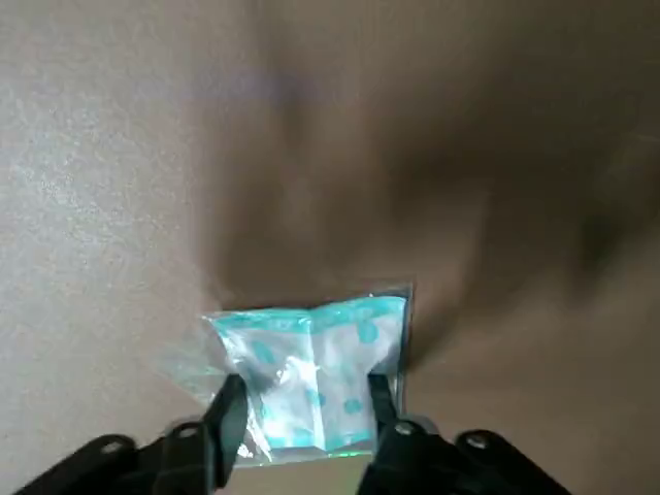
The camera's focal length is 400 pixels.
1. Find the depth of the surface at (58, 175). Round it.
10cm
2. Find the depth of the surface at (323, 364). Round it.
15cm
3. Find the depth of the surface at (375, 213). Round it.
11cm
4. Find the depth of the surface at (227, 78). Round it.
8cm
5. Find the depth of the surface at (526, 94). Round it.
9cm
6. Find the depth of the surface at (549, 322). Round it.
14cm
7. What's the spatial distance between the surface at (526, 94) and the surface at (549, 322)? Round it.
9cm
